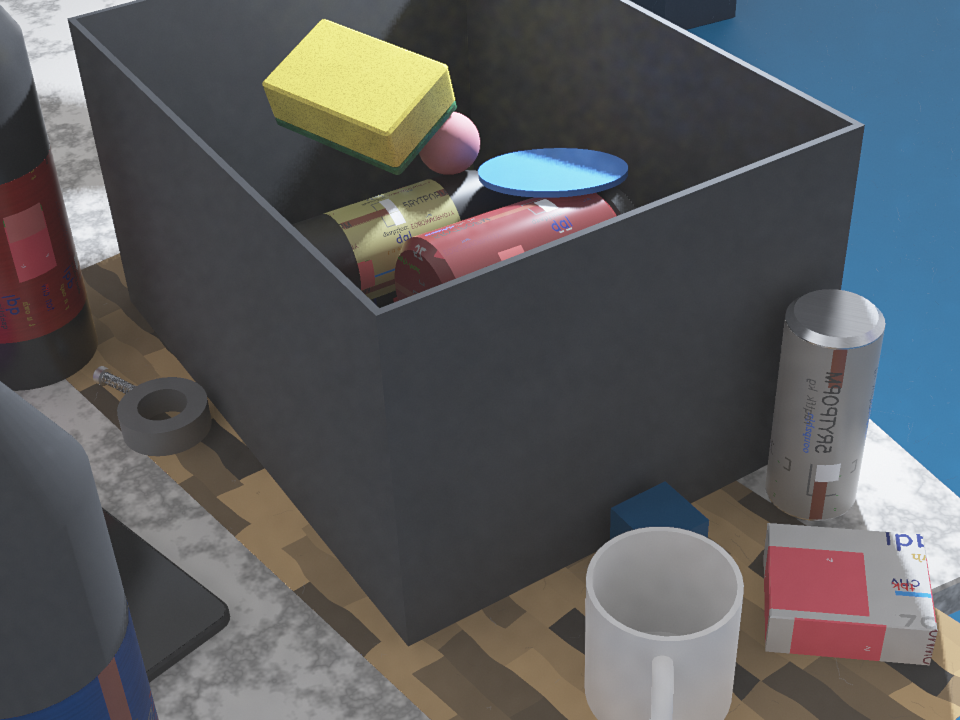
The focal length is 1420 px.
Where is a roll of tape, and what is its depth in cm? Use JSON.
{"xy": [167, 430], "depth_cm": 89.2}
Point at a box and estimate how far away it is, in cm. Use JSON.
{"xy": [848, 594], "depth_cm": 75.1}
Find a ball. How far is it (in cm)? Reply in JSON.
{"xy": [452, 146], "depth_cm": 88.8}
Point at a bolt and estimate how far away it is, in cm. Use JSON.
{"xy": [111, 380], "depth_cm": 95.1}
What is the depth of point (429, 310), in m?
0.652
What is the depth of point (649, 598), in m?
0.751
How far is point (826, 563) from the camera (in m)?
0.769
